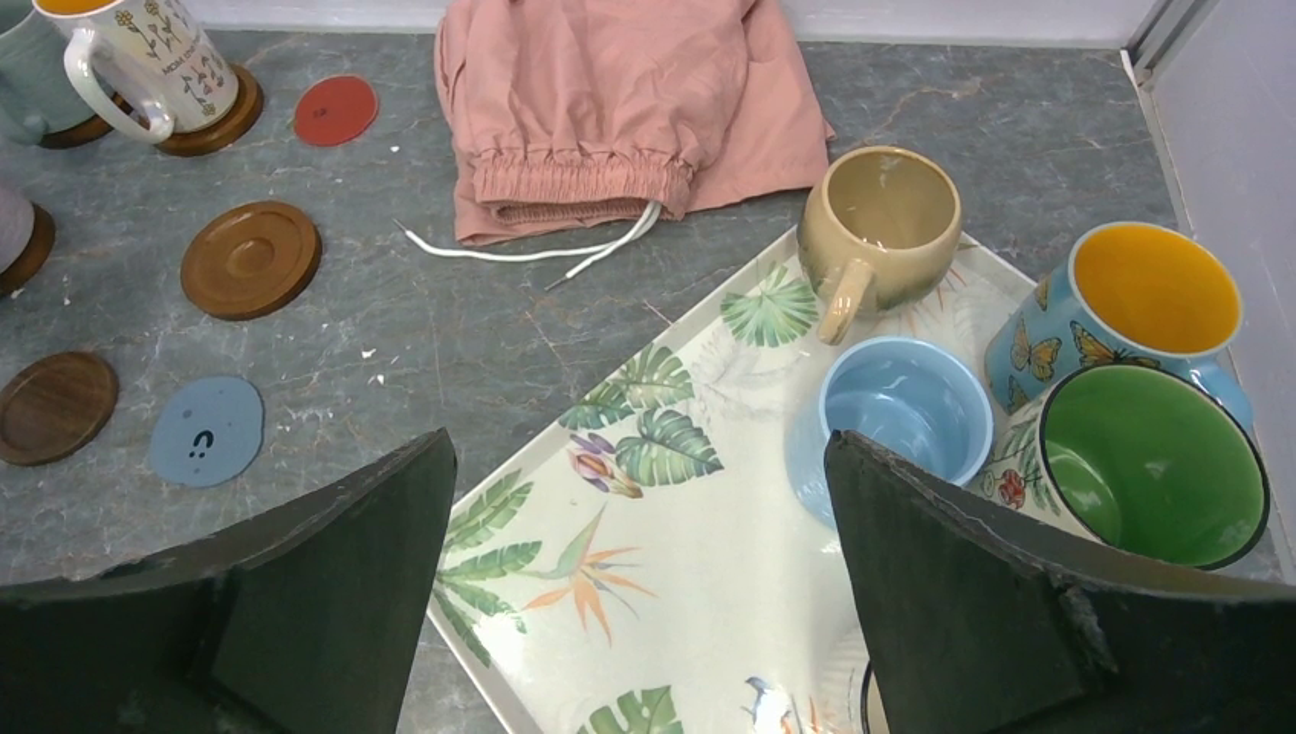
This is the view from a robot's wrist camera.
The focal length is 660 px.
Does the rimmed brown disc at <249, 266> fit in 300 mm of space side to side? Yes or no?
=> Yes
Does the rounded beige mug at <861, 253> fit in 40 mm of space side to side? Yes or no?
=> No
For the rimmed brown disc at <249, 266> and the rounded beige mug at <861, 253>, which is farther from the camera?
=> rimmed brown disc
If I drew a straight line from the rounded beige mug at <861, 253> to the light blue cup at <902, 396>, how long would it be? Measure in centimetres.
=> 9.5
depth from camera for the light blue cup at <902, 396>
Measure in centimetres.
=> 41.6
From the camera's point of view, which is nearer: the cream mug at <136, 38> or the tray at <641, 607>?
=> tray
